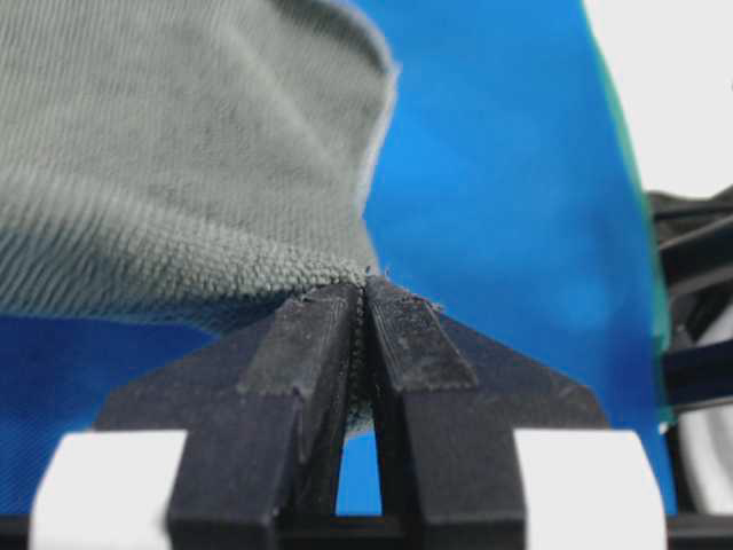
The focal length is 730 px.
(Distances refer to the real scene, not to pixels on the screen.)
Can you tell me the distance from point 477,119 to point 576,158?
0.051m

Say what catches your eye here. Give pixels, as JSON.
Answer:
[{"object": "cloth", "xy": [172, 162]}]

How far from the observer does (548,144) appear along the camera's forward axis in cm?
31.3

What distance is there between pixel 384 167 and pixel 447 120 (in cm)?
3.8

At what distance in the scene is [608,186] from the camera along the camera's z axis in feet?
1.053

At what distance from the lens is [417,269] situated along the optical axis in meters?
0.269

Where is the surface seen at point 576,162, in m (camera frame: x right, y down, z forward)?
(0.097, -0.047, 0.317)

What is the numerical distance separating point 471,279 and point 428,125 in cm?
6.5

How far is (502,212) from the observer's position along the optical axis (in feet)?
0.958

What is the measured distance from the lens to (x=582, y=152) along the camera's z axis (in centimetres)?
32.0

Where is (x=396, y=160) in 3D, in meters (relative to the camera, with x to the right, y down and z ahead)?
(0.017, -0.042, 0.280)

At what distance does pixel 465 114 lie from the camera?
29.9 centimetres

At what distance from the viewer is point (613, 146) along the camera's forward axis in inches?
12.96

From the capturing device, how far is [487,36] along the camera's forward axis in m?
0.316
